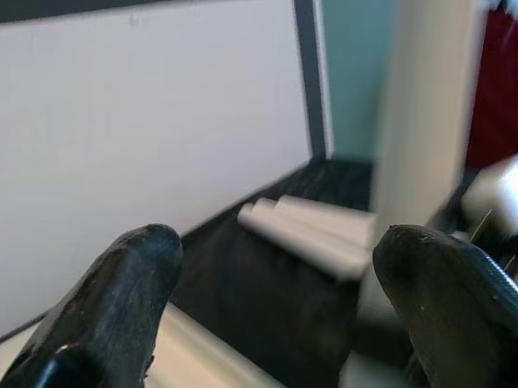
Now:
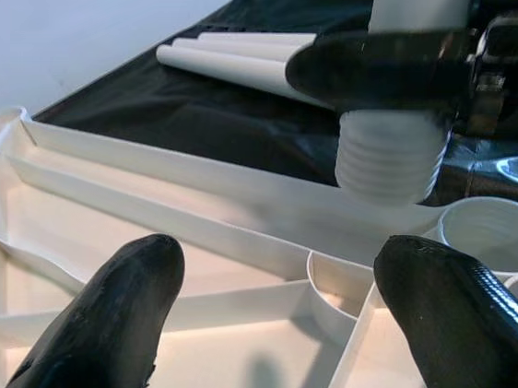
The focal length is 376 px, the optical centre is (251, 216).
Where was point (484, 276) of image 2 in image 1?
on the gripper
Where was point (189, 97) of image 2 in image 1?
[263, 269]
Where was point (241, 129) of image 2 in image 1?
[308, 319]
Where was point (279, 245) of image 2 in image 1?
out of view
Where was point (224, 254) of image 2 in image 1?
out of view
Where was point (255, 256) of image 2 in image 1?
out of view
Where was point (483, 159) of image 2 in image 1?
out of view
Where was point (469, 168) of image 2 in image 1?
out of view
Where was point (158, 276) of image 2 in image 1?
on the gripper
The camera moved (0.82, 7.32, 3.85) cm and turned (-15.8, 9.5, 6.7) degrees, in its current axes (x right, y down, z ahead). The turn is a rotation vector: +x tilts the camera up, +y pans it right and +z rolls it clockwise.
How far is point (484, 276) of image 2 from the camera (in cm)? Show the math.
In image 1: it moves with the camera, so can't triangulate
Depth ≈ 6.9 cm
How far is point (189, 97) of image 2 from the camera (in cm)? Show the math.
In image 1: (263, 269)
Lens distortion: small
With the camera's turn undone = (263, 269) rotated by (15.8, -9.5, -6.7) degrees = (200, 167)
Shift in y = 167 - 97 = 70 px
Pixels from centre = 167 - 216 = -49 px
Depth = (focal length × move down - pixels from centre × move ahead) / shift = (376 × 7.32 - (-49) × 3.85) / 70 = (2752.32 - (-188.65)) / 70 = 2940.97 / 70 = 42.0 cm
